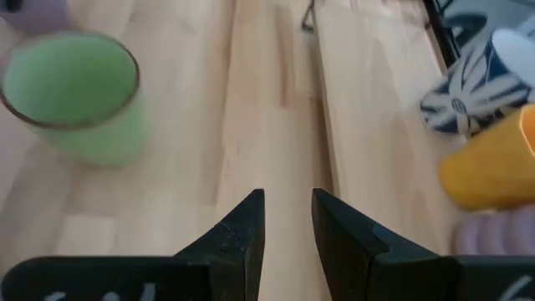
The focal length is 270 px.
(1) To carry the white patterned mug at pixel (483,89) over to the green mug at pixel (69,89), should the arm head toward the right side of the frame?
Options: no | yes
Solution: no
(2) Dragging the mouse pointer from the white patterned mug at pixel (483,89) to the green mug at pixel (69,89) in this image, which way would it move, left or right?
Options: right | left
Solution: left
